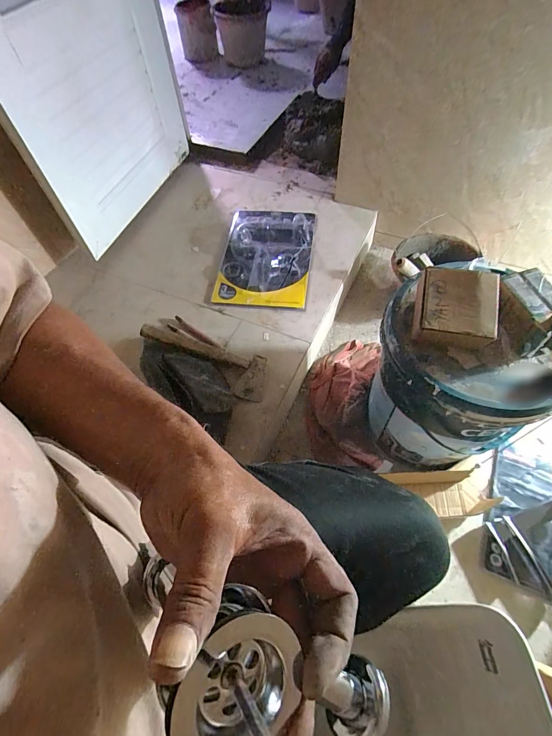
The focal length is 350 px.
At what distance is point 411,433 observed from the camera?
0.694 meters

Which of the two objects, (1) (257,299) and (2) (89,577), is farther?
(1) (257,299)

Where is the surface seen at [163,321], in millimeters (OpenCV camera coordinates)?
(-307, -127, 953)

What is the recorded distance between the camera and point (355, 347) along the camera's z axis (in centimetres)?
101.7

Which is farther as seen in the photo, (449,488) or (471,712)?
(449,488)

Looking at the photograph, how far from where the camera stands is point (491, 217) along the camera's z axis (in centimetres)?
103.9

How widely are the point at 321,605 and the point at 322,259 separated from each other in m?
0.973

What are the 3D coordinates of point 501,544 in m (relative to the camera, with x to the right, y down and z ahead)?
(0.466, 0.365, 0.726)

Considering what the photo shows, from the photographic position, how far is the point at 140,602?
0.243 m

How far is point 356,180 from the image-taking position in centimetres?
118.9

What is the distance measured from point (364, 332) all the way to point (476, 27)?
0.704 metres

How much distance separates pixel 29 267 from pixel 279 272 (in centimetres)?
76.6

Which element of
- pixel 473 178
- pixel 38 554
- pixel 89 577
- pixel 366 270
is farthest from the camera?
pixel 366 270

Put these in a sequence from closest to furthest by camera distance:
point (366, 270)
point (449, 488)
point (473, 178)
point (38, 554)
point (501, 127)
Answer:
point (38, 554) → point (449, 488) → point (501, 127) → point (473, 178) → point (366, 270)

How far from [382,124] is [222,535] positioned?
1182 millimetres

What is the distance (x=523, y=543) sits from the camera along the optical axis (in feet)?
2.330

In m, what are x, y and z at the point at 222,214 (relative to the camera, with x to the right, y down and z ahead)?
(-0.183, -0.524, 1.194)

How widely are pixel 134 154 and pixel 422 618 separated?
1.423 m

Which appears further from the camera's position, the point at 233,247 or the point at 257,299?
the point at 233,247

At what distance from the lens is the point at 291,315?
0.944 meters

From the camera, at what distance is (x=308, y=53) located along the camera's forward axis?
76.16 inches

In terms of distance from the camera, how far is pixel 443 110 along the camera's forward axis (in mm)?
892

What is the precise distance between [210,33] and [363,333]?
6.190ft
